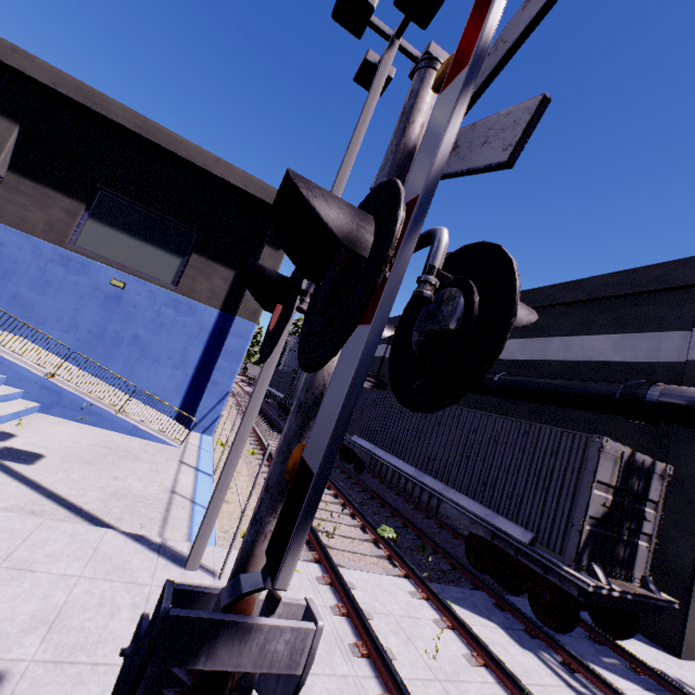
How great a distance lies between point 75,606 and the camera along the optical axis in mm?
3795

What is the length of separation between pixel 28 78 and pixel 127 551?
16263 millimetres

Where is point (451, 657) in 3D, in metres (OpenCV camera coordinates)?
(1.56, 4.66, 5.22)

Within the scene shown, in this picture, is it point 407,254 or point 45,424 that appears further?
point 45,424

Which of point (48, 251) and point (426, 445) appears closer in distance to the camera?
point (426, 445)

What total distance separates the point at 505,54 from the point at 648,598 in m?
9.69

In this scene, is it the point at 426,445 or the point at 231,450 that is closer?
the point at 231,450

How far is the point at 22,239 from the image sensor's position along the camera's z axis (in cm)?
1255

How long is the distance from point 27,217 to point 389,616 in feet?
55.1

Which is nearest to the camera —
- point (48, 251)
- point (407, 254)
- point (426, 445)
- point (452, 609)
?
point (407, 254)

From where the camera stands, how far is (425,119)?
2102 mm

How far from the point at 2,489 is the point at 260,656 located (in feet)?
21.9

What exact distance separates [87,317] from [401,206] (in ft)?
52.0

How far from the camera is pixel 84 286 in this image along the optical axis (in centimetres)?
1322

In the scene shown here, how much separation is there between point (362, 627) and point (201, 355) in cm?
1217

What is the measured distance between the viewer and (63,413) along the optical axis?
1008cm

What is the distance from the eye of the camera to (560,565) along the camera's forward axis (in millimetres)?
6746

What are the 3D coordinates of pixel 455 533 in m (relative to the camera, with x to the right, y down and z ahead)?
(3.71, 6.40, 11.95)

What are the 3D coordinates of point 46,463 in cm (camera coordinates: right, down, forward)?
(-610, 234, 704)

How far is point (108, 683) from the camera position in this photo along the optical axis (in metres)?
3.12

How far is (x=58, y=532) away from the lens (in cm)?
490

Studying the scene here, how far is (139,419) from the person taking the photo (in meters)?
11.0

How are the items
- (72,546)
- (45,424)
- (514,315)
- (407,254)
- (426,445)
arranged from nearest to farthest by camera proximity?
(514,315)
(407,254)
(72,546)
(45,424)
(426,445)
